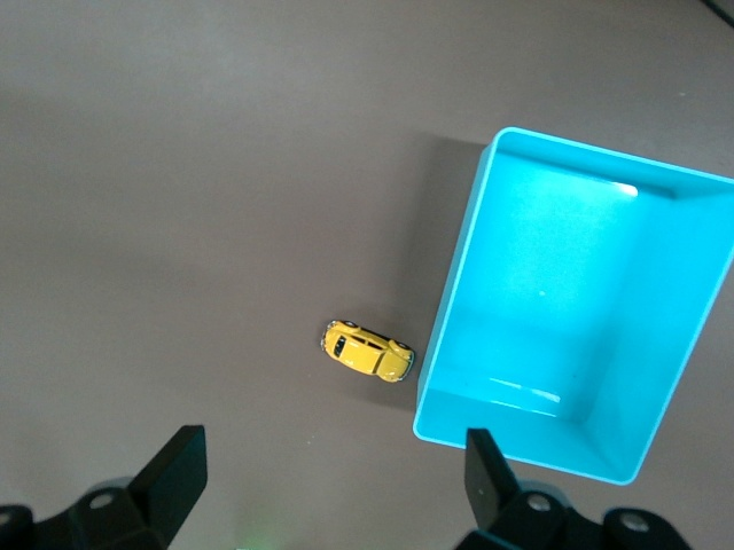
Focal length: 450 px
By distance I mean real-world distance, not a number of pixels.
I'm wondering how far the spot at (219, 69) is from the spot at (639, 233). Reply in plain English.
0.504 metres or so.
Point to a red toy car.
This photo doesn't show any red toy car.
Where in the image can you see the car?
(367, 352)
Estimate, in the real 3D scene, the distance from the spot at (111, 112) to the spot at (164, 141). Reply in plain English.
~0.067 metres
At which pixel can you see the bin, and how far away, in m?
(453, 292), 0.423 metres
